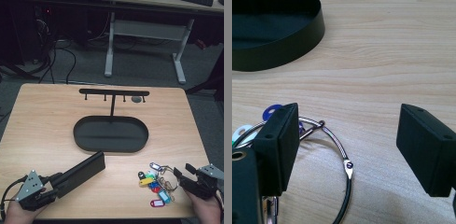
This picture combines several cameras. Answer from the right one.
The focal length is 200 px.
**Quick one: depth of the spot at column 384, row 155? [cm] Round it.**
14cm

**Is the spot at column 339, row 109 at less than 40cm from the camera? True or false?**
True

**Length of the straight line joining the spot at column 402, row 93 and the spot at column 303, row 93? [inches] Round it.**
4in

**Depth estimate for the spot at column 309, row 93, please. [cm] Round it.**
19cm

